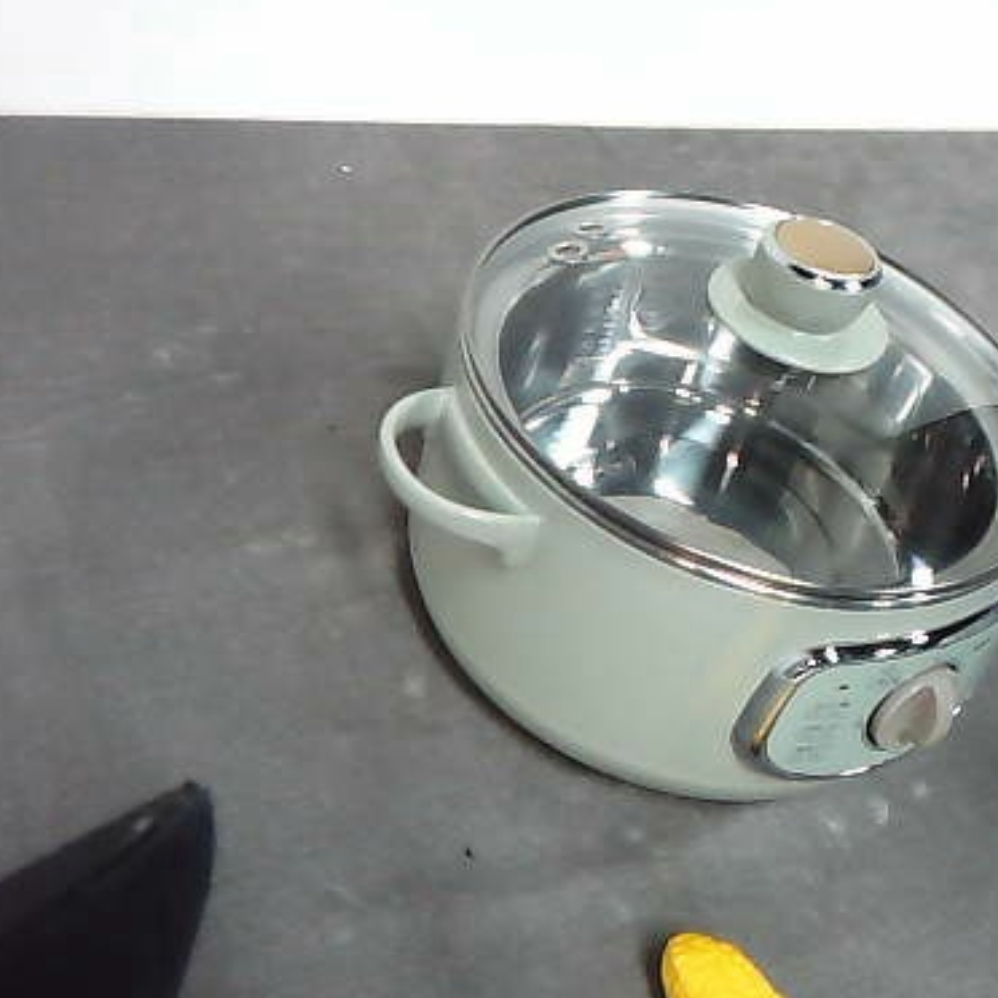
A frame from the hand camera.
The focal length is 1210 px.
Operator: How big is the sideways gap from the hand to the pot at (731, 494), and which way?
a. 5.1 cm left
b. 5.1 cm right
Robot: b. 5.1 cm right
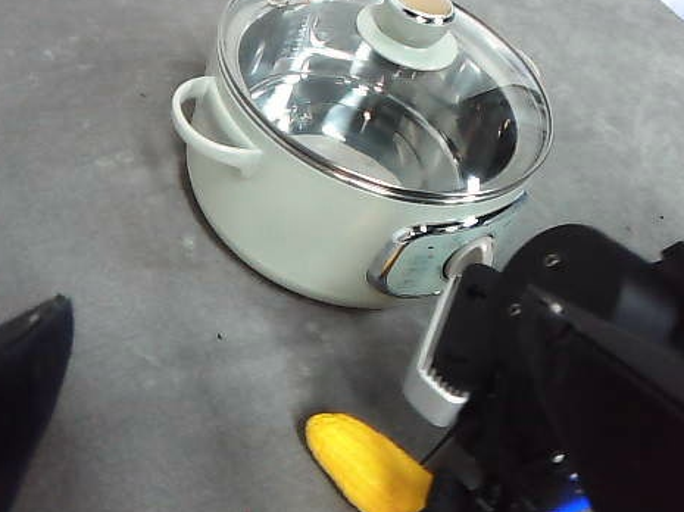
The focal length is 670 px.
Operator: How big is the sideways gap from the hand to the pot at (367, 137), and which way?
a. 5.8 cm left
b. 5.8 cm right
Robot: b. 5.8 cm right
